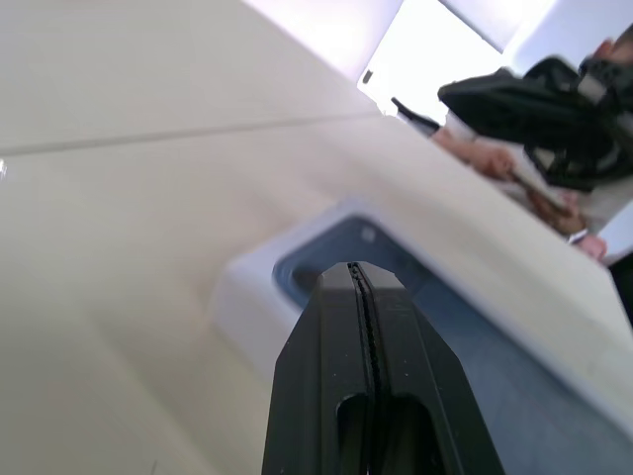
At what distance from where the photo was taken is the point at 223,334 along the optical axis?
6.20 inches

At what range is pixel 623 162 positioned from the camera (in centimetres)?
18.3

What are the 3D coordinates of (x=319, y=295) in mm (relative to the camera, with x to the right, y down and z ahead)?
(1, 11, 77)

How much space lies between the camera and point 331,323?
67mm

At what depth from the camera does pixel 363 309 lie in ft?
0.23

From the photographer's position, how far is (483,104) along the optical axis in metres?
0.20

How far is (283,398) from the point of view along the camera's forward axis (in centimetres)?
6.1

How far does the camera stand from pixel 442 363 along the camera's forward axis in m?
0.06

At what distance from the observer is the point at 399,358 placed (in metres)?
0.06

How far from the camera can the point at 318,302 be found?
0.244 feet

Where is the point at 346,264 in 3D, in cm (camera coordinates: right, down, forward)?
(0.7, 0.6, 9.5)

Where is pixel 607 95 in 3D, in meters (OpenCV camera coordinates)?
(0.136, -0.068, 0.178)

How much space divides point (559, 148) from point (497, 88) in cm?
4.4
